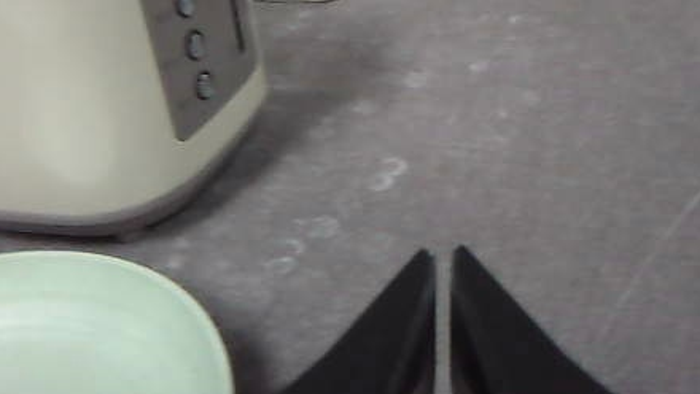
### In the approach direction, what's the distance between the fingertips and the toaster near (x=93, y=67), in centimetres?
16.7

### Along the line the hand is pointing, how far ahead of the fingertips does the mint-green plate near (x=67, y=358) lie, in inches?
4.5

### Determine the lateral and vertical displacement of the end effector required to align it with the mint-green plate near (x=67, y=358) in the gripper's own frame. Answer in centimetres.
14.1 to the left / 11.9 down

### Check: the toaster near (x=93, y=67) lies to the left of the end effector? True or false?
true

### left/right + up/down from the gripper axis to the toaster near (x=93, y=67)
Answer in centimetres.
13.8 to the left / 2.0 down

